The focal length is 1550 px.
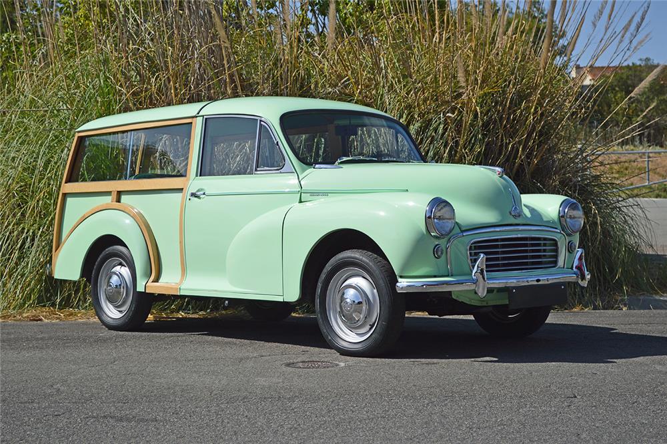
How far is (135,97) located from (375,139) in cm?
435

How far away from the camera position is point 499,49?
1594 centimetres

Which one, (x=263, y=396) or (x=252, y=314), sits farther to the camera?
(x=252, y=314)

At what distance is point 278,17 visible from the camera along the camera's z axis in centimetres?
1670

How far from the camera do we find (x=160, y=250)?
12.7 m

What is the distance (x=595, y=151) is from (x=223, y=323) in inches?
184

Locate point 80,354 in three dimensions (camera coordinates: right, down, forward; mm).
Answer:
(-1790, 934, 10982)

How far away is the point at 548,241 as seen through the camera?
35.9 feet

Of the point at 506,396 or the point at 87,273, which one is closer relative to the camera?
the point at 506,396

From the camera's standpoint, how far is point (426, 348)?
1113 centimetres

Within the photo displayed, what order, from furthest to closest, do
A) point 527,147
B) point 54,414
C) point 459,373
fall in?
1. point 527,147
2. point 459,373
3. point 54,414

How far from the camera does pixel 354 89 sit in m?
16.2

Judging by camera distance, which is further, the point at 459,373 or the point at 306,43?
the point at 306,43

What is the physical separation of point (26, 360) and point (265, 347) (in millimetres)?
1811

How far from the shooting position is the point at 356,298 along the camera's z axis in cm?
1019

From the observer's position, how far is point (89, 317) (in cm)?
1490

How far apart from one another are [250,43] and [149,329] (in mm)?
4554

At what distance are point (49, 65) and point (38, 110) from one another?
60.3 inches

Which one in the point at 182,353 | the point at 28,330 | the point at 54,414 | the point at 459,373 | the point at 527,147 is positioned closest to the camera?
the point at 54,414

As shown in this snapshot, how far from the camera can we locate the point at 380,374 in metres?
9.23

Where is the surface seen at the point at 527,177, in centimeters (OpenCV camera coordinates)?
(196, -45, 1571)

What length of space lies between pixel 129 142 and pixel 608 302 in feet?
16.8

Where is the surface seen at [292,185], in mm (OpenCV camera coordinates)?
(-296, -260, 11215)
